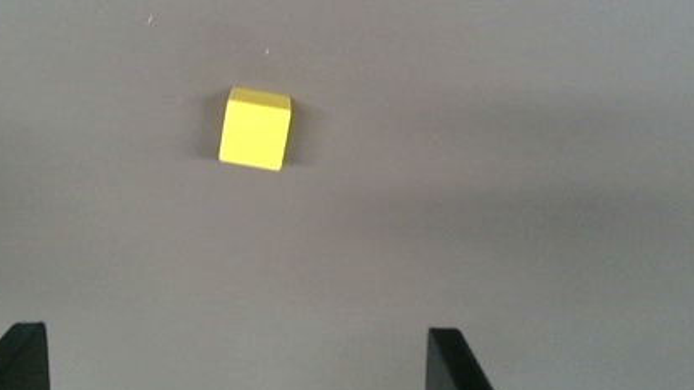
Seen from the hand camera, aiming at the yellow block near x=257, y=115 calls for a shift up.
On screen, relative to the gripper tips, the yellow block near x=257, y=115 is higher.
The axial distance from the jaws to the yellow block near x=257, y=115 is 33.8 centimeters.
